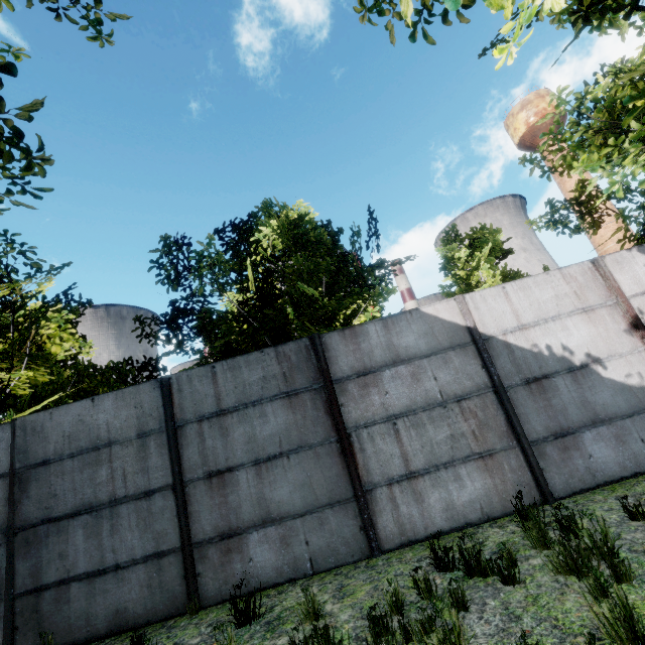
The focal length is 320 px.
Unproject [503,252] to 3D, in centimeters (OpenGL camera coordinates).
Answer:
(767, 297, -1367)

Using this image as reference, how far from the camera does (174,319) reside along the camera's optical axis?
418 inches

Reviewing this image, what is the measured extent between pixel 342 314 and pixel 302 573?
22.3 feet

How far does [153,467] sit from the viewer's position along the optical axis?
557 centimetres

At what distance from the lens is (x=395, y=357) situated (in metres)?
6.04

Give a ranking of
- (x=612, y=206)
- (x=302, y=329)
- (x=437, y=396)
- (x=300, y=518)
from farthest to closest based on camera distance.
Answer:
(x=612, y=206)
(x=302, y=329)
(x=437, y=396)
(x=300, y=518)

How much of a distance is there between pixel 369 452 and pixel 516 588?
2.57 metres

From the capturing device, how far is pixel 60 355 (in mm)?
11195

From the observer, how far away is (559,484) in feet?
17.2

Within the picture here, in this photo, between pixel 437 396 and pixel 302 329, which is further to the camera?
pixel 302 329

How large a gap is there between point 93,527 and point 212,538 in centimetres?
202

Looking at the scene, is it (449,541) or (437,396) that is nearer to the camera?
(449,541)

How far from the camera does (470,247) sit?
14078mm

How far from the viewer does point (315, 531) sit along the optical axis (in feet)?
17.1

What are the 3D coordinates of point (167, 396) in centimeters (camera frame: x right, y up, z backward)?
(-280, -134, -584)

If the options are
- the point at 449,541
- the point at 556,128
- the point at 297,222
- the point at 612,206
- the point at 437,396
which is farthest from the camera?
the point at 556,128

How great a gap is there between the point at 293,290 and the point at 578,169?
7.01m

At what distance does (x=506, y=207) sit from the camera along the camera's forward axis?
7956 centimetres

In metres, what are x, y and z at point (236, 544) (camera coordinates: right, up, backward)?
(-1.39, -3.58, -5.20)

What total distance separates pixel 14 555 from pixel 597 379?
10326mm

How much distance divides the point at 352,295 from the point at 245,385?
496 cm

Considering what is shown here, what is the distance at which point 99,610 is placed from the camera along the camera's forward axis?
503 cm

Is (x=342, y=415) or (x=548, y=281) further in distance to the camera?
(x=548, y=281)
